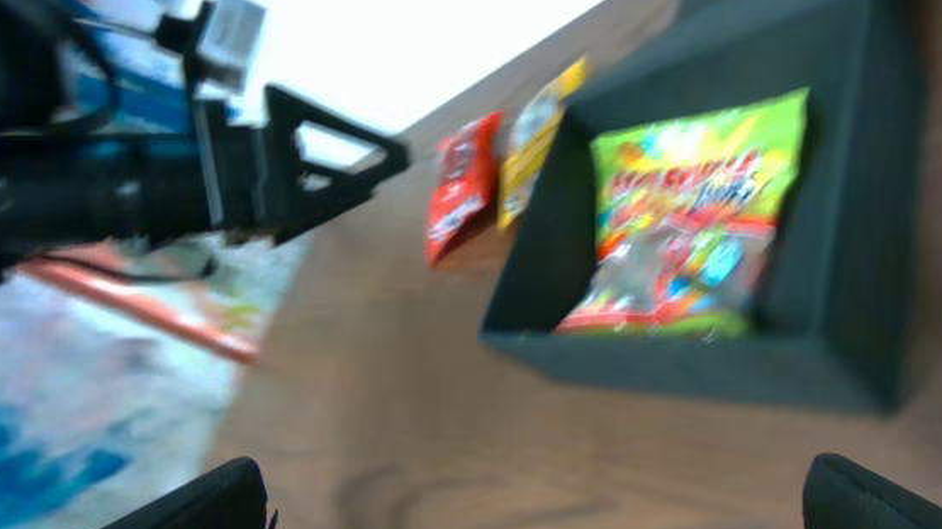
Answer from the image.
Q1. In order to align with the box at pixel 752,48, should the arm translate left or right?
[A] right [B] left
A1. [A]

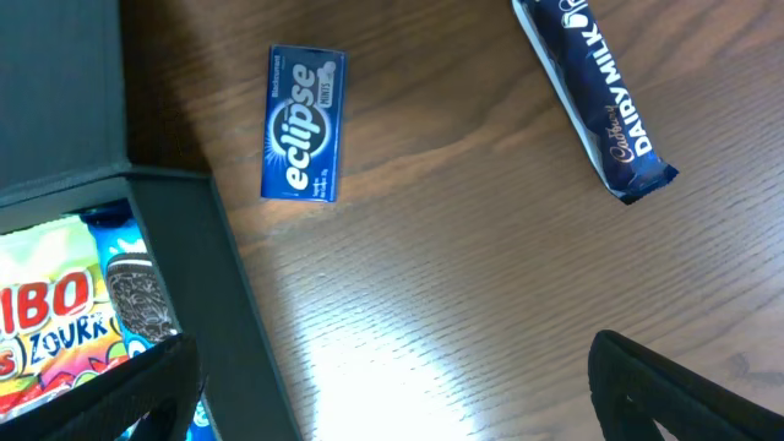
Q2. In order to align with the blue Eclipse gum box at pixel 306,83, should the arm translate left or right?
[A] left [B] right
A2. [A]

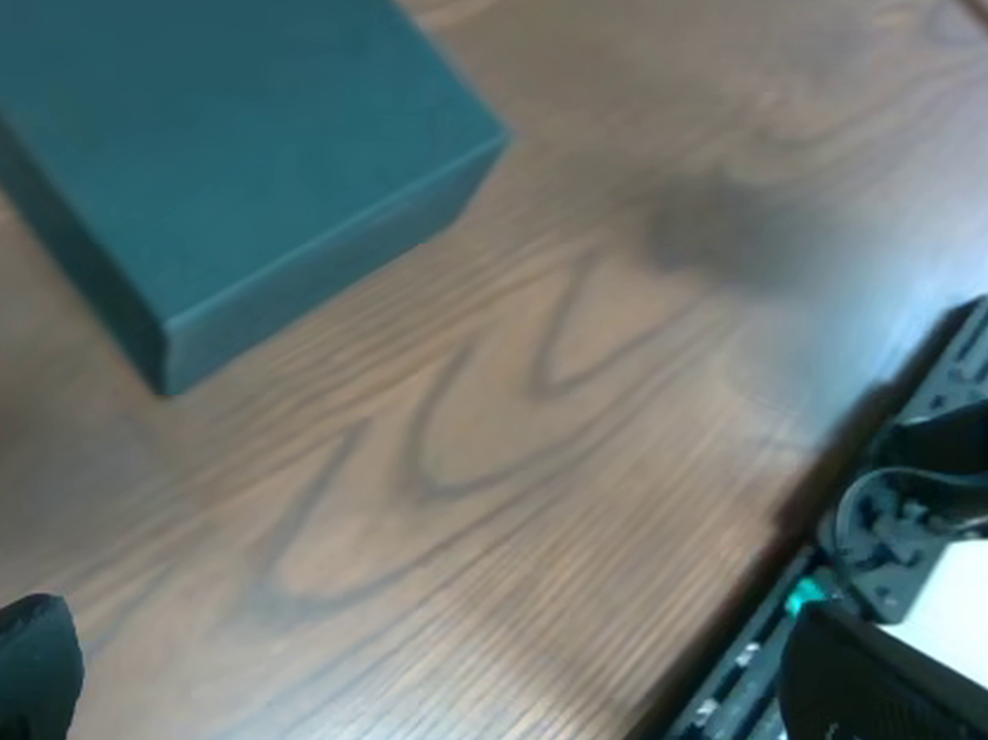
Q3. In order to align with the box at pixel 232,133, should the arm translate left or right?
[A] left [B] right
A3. [A]

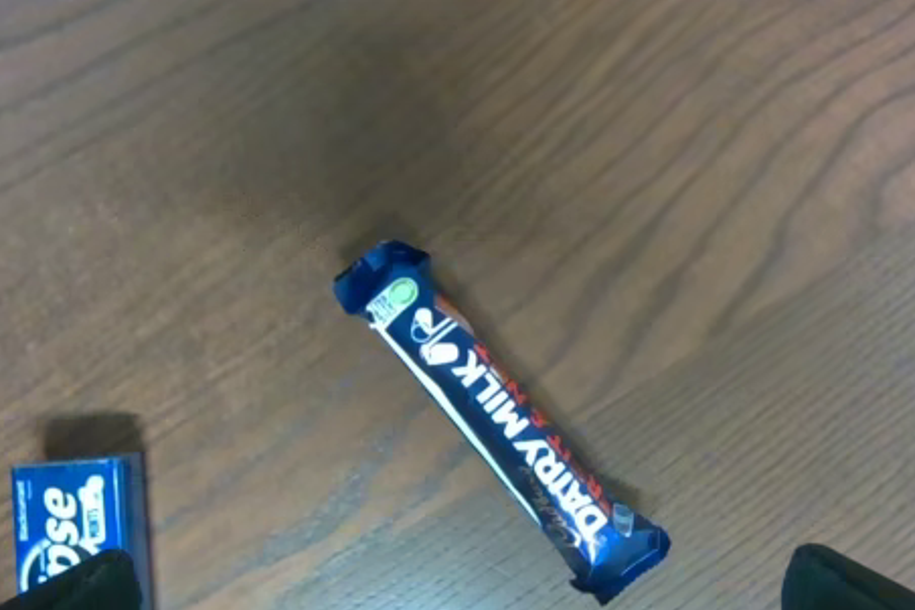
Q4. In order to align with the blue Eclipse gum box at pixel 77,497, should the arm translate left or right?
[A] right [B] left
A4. [B]

